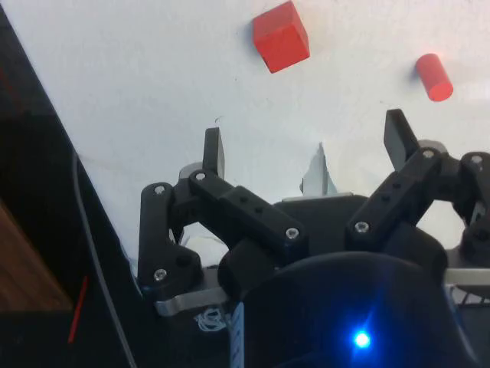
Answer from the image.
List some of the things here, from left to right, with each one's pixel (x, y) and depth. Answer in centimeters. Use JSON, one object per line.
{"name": "red cube", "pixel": [280, 37], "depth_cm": 50.8}
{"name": "red cylinder", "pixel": [438, 86], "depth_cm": 54.5}

